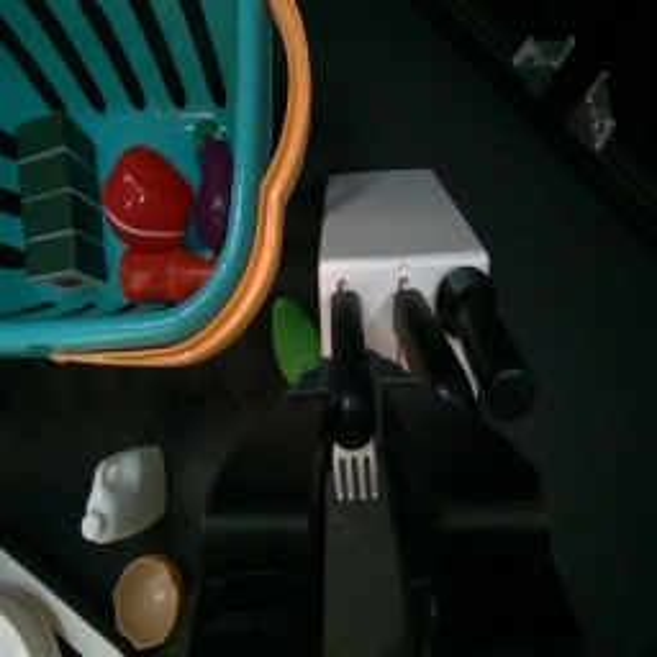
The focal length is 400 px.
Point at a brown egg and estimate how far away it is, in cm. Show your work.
Pixel: (150, 599)
Edge pixels: (114, 601), (180, 601)
Span in the image = 180 - 114 = 66 px
Actual span ~ 4.4 cm
Depth = focal length * actual span / span in the image = 400 * 4.4 / 66 = 26.7 cm
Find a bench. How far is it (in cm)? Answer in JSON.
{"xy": [565, 488], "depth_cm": 26.8}
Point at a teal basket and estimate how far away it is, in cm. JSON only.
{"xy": [155, 329], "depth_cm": 17.0}
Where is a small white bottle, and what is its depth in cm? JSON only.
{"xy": [124, 491], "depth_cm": 24.4}
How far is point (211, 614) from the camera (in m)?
0.066
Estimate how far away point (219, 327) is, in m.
0.172
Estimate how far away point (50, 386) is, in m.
0.303
